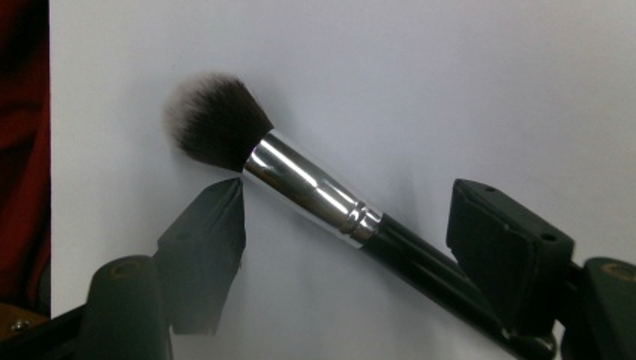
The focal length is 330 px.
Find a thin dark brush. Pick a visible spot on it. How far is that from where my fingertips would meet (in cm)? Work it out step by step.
Where the fingertips would meet: pixel (343, 198), depth ≈ 11.2 cm
Thin dark brush: pixel (218, 122), depth ≈ 11.6 cm
Forward = object depth - fingertip depth = 11.6 - 11.2 = 0.4 cm
Right of the fingertips ≈ -4.4 cm
Down from the fingertips ≈ -2.7 cm
Total distance = √(forward² + right² + down²) = √(0.4² + (-4.4)² + (-2.7)²) = 5.2 cm
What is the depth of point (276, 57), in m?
0.135
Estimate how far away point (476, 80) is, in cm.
13.3
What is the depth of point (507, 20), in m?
0.134
